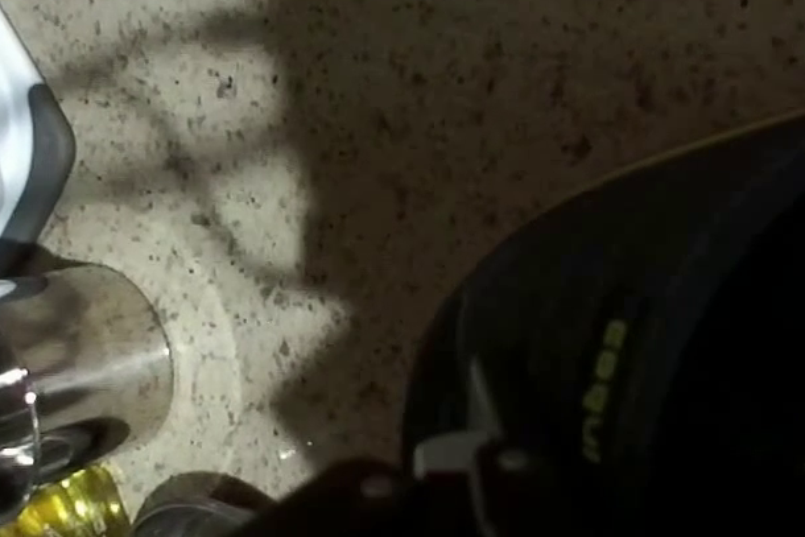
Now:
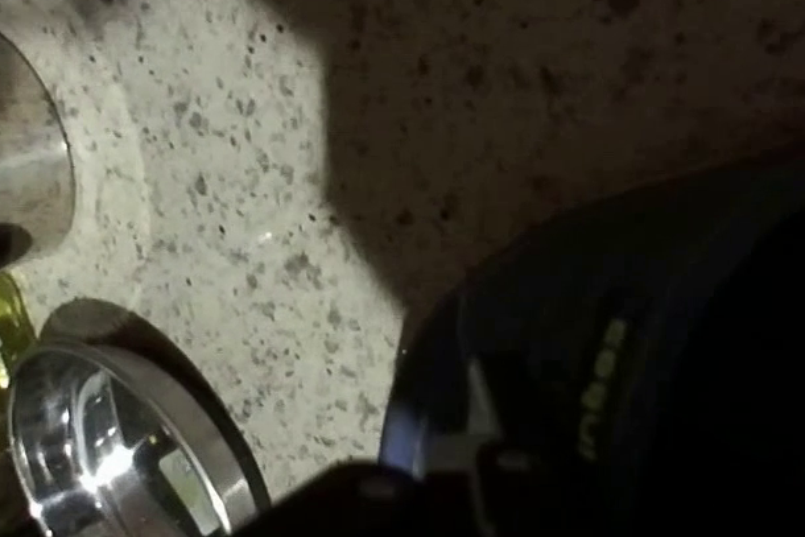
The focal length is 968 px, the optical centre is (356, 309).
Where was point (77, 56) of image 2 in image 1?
[178, 271]
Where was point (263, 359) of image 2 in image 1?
hidden
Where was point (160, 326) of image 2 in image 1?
[250, 480]
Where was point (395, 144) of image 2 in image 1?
[436, 280]
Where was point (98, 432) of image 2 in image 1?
out of view
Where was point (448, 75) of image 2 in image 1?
[469, 223]
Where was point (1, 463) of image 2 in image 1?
out of view
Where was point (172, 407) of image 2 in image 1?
hidden
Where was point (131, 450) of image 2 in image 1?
out of view
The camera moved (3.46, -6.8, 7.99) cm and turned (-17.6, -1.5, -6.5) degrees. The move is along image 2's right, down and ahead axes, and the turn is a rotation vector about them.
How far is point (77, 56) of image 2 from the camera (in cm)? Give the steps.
Same point in image 1: (178, 271)
Lens distortion: small
Without the rotation = (178, 271) rotated by (17.6, 1.5, 6.5) degrees = (217, -59)
Shift in x = 217 - 77 = 140 px
Pixels from centre = 217 - 356 = -139 px
Depth = (focal length · move right - pixels from centre · move ahead) / shift = (968 · 3.46 - (-139) · 7.99) / 140 = (3349.28 - (-1110.61)) / 140 = 4459.89 / 140 = 31.9 cm
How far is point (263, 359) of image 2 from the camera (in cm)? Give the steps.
Same point in image 1: hidden, so can't triangulate
Estimated depth ≈ 31.0 cm
